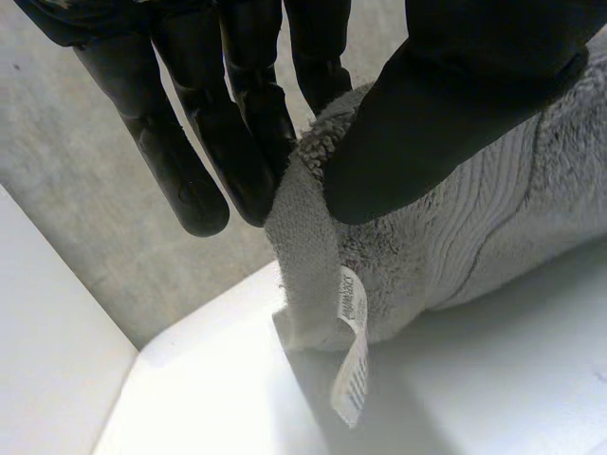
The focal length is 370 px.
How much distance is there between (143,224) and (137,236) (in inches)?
0.95

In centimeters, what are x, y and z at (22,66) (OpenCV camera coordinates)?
(-42.2, -24.6, 55.3)

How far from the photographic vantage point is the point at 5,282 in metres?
0.462

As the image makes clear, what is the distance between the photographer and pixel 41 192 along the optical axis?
0.589 metres

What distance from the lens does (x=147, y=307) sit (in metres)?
0.657

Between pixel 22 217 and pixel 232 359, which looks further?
pixel 22 217

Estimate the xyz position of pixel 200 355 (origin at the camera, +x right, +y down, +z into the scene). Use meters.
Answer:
(-0.140, 0.169, 0.499)

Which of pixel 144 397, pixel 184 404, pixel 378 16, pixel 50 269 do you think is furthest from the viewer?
pixel 378 16

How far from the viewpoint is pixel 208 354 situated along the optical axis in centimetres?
48.7

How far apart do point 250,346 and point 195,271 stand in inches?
10.25

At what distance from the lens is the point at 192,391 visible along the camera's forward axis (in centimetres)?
42.9

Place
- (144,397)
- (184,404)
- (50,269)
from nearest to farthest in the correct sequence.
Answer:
1. (184,404)
2. (144,397)
3. (50,269)

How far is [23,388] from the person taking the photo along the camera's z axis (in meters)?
0.400

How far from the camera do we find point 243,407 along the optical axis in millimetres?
352

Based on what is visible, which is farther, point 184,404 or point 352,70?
point 352,70

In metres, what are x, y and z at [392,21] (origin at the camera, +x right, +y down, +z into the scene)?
(0.154, -0.368, 0.648)

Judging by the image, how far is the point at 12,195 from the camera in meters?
0.581

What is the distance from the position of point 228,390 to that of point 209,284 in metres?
0.303

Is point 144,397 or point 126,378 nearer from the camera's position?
point 144,397

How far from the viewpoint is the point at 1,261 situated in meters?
0.476

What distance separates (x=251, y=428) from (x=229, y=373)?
0.107 m

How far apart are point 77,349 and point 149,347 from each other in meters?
0.138

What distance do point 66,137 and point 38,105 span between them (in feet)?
0.193
